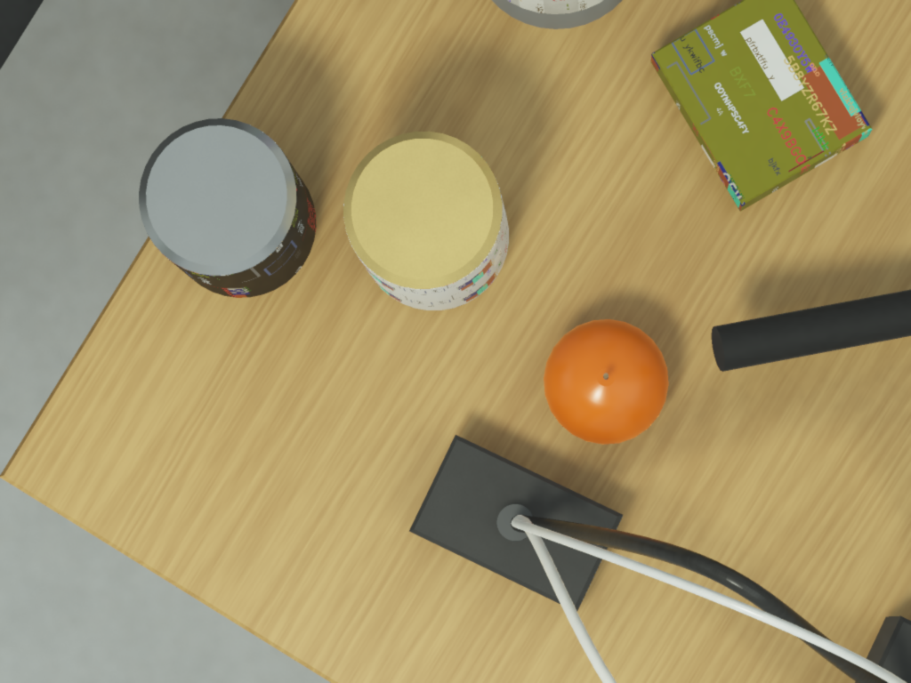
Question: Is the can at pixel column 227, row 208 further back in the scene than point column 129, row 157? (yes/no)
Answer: No

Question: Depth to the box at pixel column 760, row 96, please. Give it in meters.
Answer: 1.57 m

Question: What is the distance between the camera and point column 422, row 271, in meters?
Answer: 1.49 m

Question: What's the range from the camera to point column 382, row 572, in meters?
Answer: 1.59 m

